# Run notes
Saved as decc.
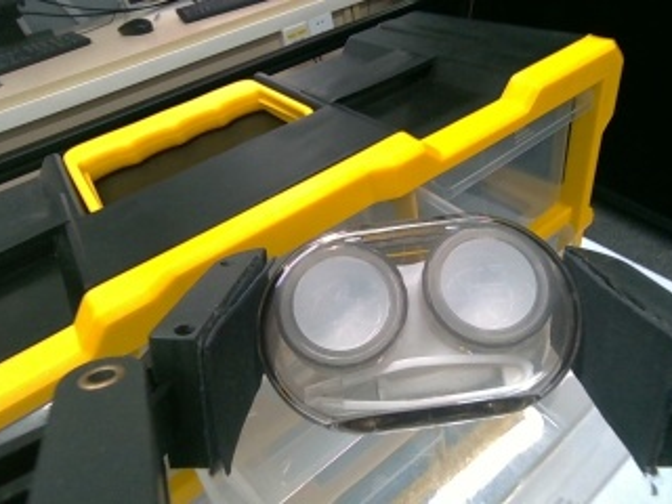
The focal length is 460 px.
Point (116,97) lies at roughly 1.083 meters from the camera.
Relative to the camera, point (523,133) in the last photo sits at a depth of 0.205 meters.
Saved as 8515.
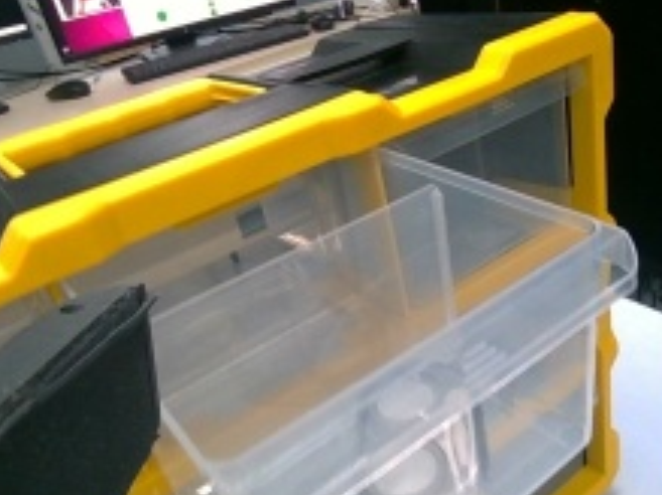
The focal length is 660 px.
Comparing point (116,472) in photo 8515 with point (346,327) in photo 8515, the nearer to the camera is point (116,472) in photo 8515.
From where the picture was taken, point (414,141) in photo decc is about 0.177 meters away.
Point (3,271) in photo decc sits 0.174 meters from the camera.
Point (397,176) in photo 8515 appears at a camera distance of 0.240 meters.
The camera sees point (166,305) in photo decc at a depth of 0.145 meters.
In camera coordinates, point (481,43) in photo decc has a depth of 0.245 meters.
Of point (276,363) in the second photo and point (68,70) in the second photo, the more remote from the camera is point (68,70) in the second photo.
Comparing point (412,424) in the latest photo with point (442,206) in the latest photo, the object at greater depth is point (442,206) in the latest photo.
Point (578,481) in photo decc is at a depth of 0.349 meters.
